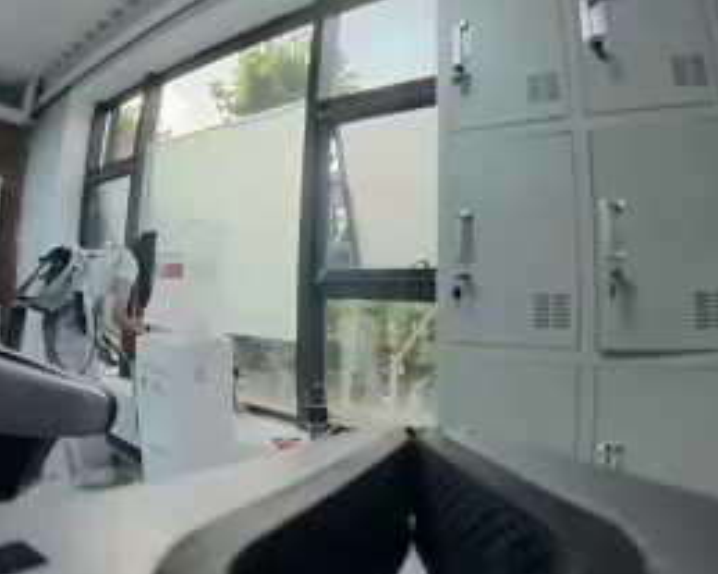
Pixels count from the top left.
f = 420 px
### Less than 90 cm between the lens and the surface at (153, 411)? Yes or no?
No

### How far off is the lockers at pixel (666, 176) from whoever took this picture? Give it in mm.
Roughly 610 mm.

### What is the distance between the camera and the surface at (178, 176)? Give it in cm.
It's roughly 262.4 cm from the lens.

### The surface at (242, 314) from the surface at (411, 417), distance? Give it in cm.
Approximately 106.5 cm.

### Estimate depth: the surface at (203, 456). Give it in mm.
Approximately 1608 mm.

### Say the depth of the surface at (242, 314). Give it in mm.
2284 mm or so.

